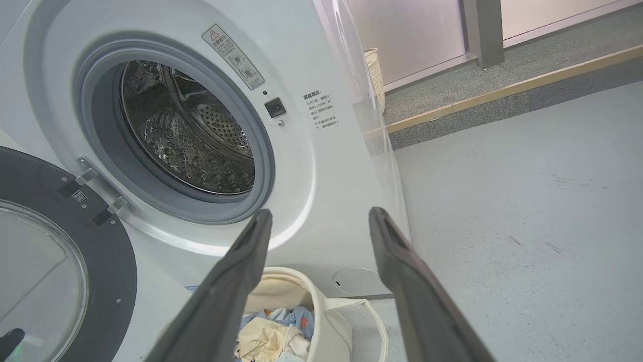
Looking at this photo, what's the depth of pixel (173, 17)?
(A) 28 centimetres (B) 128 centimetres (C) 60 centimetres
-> A
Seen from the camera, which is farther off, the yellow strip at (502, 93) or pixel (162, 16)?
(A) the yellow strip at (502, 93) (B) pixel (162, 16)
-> A
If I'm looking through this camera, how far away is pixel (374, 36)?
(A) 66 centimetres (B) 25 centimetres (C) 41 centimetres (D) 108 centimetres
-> D
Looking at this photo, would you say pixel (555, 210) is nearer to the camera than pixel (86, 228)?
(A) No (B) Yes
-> A
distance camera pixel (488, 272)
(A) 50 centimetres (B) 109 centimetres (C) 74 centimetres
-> A
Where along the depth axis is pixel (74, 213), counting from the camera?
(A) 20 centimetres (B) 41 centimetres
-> B
